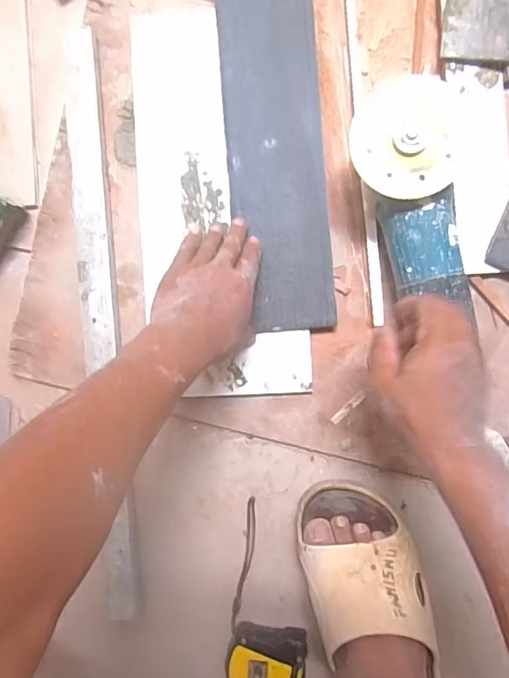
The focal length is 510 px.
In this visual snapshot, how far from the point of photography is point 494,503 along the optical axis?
1.076 feet

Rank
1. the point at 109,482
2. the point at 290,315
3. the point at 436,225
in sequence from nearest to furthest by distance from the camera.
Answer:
1. the point at 109,482
2. the point at 436,225
3. the point at 290,315

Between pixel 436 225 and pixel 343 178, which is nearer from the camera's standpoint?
pixel 436 225

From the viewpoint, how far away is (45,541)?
23.1cm

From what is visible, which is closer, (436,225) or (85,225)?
(436,225)

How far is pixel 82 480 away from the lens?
26.1cm

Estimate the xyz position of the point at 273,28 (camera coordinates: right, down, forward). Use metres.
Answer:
(0.019, -0.312, 0.520)

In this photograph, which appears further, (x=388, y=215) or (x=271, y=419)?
(x=271, y=419)

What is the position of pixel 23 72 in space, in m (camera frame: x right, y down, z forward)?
(-0.248, -0.286, 0.550)

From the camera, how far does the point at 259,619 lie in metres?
0.521

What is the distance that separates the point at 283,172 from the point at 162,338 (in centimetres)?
24.1

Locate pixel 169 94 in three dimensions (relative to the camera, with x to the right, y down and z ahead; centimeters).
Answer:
(-8.7, -25.1, 52.7)

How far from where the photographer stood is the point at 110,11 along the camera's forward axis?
0.548 metres

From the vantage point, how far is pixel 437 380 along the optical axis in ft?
1.182

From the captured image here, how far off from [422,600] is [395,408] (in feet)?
0.728

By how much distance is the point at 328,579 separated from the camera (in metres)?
0.462

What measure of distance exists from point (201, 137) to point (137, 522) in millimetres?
405

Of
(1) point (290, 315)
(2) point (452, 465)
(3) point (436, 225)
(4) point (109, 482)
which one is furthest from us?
(1) point (290, 315)

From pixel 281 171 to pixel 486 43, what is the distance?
223mm

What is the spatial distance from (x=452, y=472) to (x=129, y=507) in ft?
1.075

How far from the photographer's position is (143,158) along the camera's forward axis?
53.1cm

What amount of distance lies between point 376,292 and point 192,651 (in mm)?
424

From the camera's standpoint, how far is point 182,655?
53.3 centimetres
